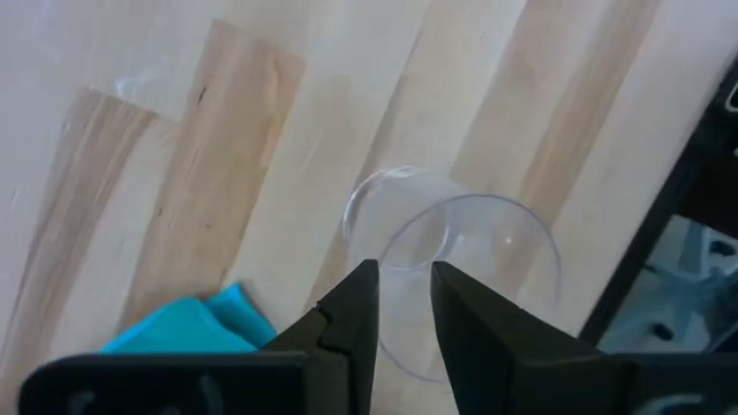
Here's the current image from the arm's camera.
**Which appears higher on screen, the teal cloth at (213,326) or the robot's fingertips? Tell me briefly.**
In the shot, the robot's fingertips appear higher than the teal cloth at (213,326).

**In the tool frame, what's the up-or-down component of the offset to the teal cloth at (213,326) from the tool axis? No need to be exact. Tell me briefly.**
Offset is 66 millimeters down.

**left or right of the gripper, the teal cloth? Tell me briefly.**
left

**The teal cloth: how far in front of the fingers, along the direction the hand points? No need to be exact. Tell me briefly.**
About 63 millimeters along the axis.

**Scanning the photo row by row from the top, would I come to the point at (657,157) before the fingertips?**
Yes.

